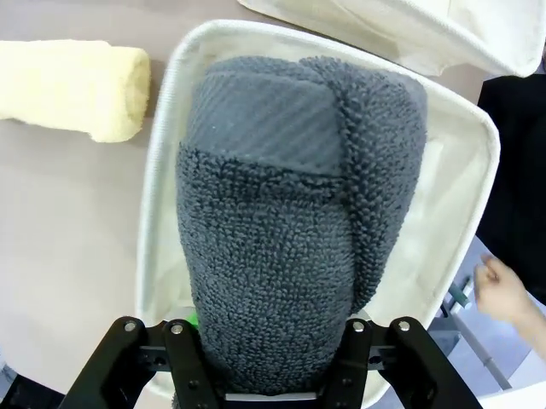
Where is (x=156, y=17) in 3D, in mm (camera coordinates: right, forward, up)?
(-105, 224, 172)

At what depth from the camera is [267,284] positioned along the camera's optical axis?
7.9 centimetres

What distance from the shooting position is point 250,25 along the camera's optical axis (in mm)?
140

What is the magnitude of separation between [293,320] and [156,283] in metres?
0.144

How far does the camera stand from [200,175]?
0.075 m

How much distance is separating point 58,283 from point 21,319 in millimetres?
131

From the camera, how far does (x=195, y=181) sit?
76 millimetres

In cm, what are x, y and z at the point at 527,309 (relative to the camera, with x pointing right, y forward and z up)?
(39.5, 34.5, -15.5)

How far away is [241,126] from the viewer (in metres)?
0.069

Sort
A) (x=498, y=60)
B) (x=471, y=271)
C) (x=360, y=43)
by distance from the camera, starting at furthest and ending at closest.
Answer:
1. (x=471, y=271)
2. (x=360, y=43)
3. (x=498, y=60)

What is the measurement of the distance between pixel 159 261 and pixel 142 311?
0.123 ft

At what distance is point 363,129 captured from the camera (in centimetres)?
6.6

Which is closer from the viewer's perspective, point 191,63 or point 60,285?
point 191,63

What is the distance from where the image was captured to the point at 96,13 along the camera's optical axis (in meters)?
0.213

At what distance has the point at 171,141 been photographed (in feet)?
0.533

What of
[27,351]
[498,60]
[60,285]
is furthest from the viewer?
[27,351]

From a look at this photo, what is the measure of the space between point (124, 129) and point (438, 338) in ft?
4.421

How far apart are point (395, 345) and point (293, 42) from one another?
0.150 metres

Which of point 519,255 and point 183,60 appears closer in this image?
point 183,60

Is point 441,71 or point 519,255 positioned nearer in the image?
point 441,71

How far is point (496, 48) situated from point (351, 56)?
14.5 cm

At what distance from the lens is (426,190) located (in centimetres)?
26.1

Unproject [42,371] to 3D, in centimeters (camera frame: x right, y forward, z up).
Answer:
(-39.8, 36.8, -27.8)
